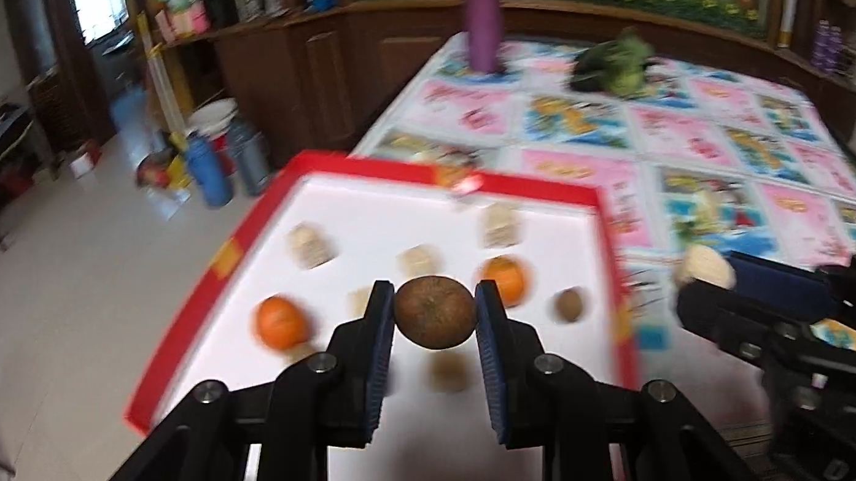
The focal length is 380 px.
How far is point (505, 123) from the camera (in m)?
0.420
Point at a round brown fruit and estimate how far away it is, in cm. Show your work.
Pixel: (434, 307)
Edge pixels: (435, 275), (435, 349)
Size in the image = 349 − 275 = 74 px
Actual size ≈ 2.2 cm
Depth = focal length × actual size ÷ size in the image = 380 × 2.2 ÷ 74 = 11.3 cm
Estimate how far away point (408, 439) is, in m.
0.157
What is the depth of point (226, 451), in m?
0.052
